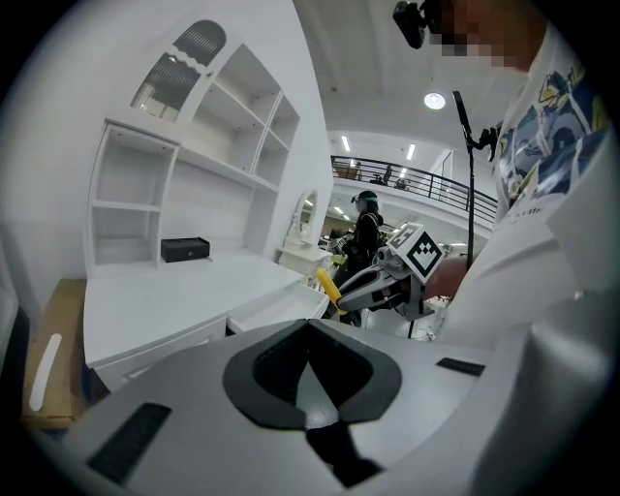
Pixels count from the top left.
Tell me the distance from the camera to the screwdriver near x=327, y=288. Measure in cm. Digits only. 24.2
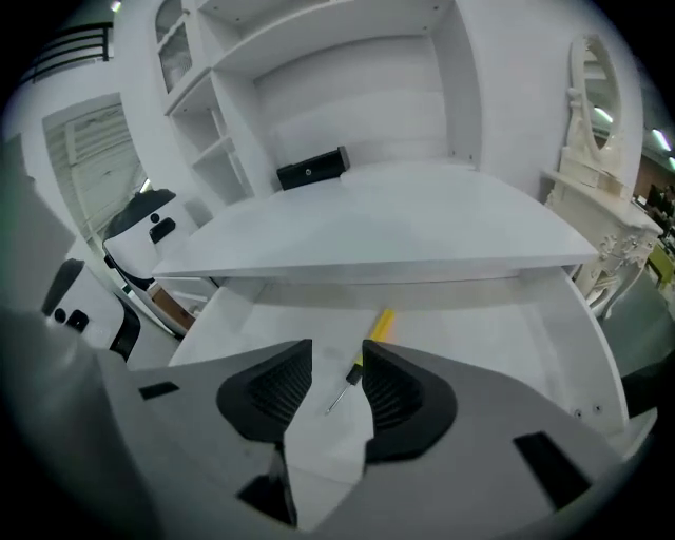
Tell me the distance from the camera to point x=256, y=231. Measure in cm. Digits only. 27.1
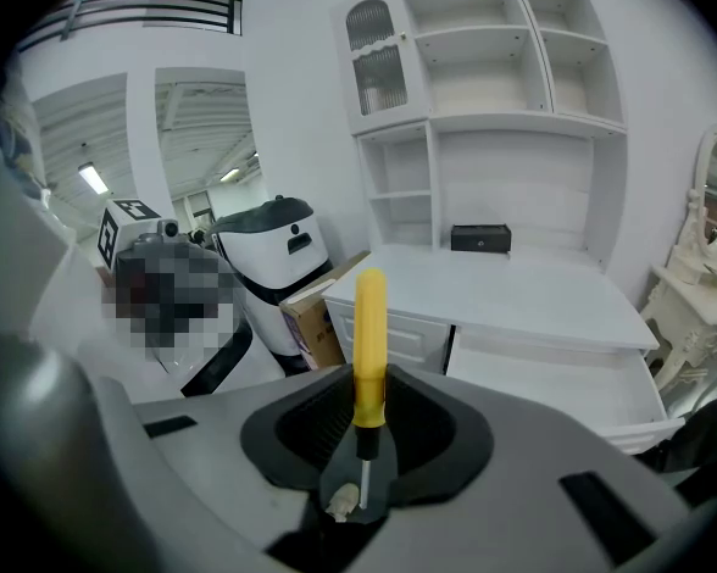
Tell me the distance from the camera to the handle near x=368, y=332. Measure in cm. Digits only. 10.6
